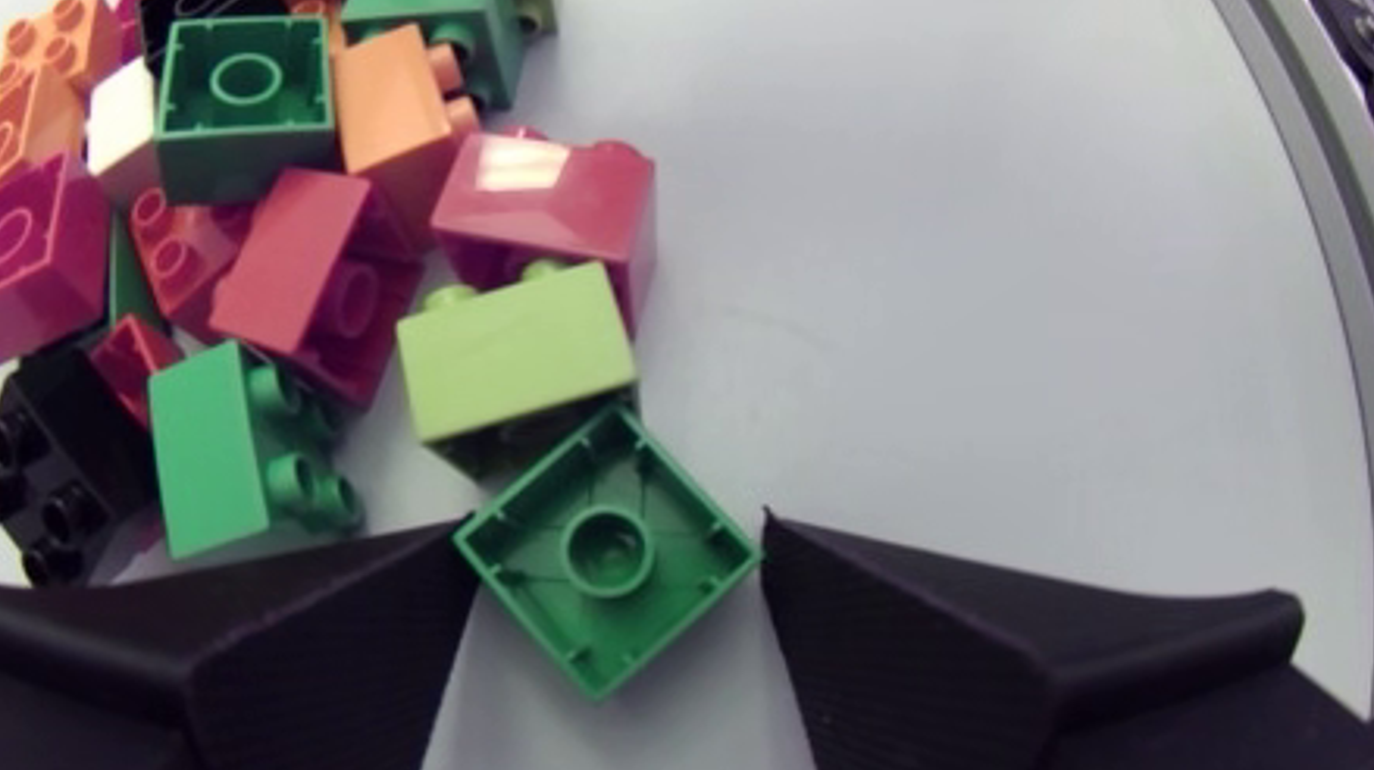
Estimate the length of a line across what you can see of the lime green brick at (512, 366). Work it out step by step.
Real size ≈ 3.1 cm
Edges: (409, 398), (624, 332)
Size in pixels = √((624 − 409)² + (398 − 332)²) = 225 px
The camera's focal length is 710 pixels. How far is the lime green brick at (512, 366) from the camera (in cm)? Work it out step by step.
Distance from the camera = focal length × real size / size in pixels = 710 × 3.1 / 225 = 9.8 cm
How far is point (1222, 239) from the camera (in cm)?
13.1
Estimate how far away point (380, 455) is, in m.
0.12
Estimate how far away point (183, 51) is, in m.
0.11
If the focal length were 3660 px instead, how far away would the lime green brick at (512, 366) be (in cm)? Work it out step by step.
Distance from the camera = focal length × real size / size in pixels = 3660 × 3.1 / 225 = 50.4 cm
